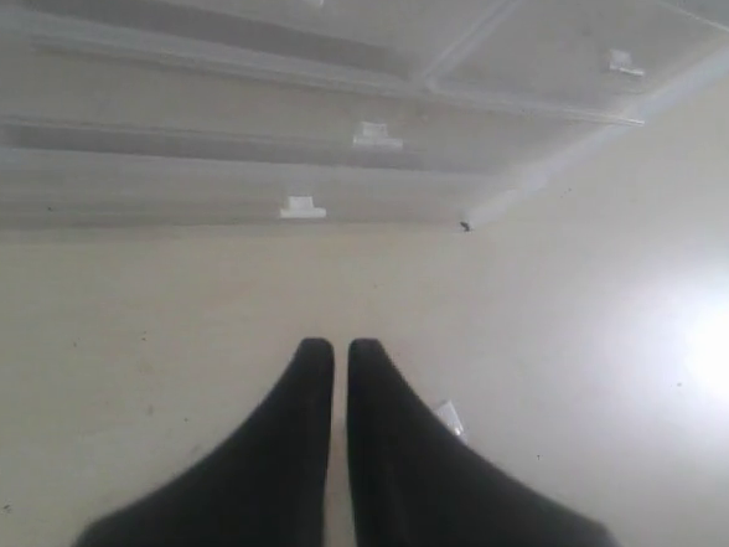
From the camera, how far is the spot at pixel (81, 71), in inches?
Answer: 7.0 inches or so.
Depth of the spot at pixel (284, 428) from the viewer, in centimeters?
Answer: About 8.2 centimeters from the camera.
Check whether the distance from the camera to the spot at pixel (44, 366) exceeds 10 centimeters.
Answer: Yep
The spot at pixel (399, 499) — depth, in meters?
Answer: The spot at pixel (399, 499) sits about 0.064 meters away.
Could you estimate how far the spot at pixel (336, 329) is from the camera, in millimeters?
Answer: The camera is 357 millimeters from the spot at pixel (336, 329).
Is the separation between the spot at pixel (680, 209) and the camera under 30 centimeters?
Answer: Nope
